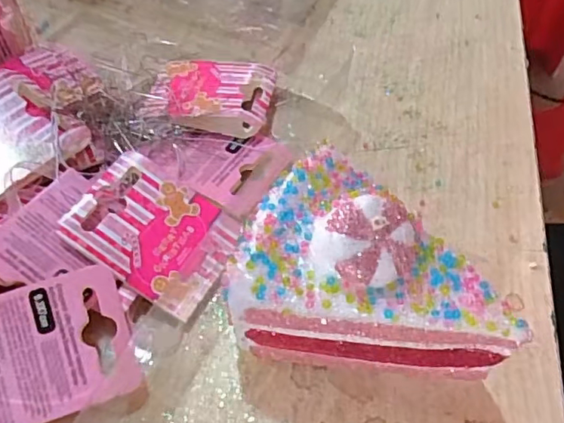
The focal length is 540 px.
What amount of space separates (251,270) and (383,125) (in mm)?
130

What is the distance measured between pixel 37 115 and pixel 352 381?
16.5 centimetres

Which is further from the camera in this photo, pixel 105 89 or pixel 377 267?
pixel 105 89

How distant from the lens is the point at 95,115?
23.7 cm

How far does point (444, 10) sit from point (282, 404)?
23.7cm

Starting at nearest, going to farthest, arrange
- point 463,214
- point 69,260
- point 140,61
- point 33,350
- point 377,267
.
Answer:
point 377,267 < point 33,350 < point 69,260 < point 463,214 < point 140,61

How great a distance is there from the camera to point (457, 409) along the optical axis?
7.18 inches

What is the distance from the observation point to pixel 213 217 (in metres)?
0.21

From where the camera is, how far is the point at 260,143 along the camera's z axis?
0.791ft

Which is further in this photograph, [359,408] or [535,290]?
[535,290]

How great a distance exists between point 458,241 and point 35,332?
0.533 ft

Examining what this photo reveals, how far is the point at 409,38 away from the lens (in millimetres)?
291

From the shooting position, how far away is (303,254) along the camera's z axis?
0.521 ft

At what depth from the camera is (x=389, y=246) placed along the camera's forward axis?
14.9 cm

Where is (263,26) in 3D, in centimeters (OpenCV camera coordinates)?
(-1.0, -10.1, 29.3)

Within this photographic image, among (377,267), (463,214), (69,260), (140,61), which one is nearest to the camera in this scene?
(377,267)

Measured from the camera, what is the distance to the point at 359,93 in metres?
0.27

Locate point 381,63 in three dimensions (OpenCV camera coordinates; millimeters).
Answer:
(53, -78, 282)

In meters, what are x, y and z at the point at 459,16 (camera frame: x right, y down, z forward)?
(0.101, -0.110, 0.303)

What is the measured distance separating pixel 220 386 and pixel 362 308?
66 mm

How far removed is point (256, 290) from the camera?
0.15 meters
